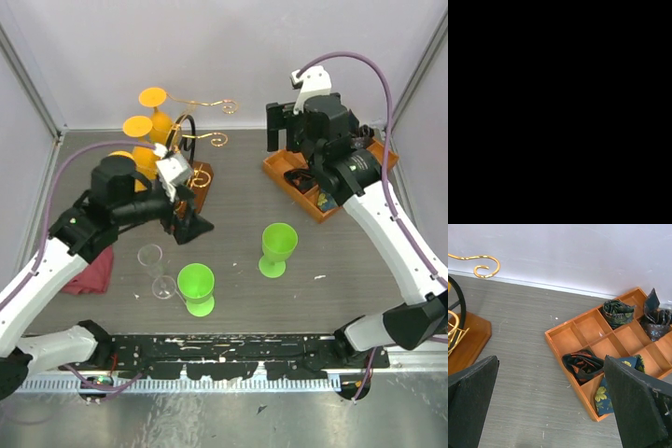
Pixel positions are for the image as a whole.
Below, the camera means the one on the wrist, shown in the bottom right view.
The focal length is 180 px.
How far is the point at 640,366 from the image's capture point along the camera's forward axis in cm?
47.7

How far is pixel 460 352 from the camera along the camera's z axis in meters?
0.490

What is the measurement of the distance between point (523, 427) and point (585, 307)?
0.398 metres

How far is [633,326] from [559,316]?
227 millimetres

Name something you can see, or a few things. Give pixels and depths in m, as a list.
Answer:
- tray (567, 341): 0.547 m

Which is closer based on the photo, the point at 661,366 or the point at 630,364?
the point at 630,364

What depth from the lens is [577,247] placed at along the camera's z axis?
49.1 cm

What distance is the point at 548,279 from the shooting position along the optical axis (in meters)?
0.616

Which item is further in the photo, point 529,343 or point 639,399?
point 529,343

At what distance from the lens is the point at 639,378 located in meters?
0.097

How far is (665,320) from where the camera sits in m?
0.522

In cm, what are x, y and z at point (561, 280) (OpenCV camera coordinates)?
(0.5, -18.6, 61.3)

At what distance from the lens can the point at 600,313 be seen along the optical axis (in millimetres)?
543

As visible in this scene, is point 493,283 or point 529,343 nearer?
point 529,343

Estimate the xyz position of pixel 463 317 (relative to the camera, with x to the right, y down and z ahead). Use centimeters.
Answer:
(-25.7, -4.9, 47.5)

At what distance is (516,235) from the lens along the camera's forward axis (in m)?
0.480

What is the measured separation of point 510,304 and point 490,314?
0.071 metres

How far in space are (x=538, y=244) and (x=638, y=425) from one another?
0.509 m
